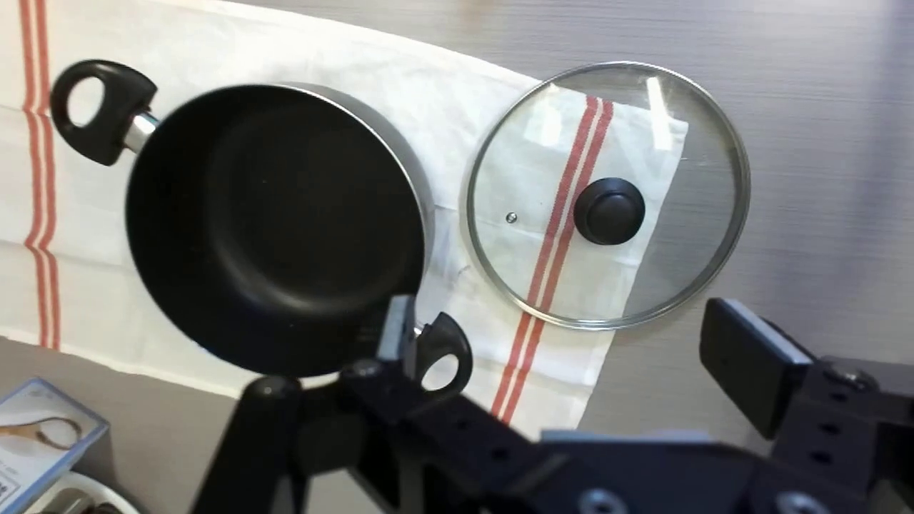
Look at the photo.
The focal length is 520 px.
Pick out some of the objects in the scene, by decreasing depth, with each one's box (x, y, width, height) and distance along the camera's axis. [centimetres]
white bowl: [26, 472, 114, 42], 64.8 cm
blue white box: [0, 378, 109, 136], 59.2 cm
black cooking pot: [51, 60, 382, 317], 52.3 cm
glass pot lid: [463, 62, 287, 268], 43.2 cm

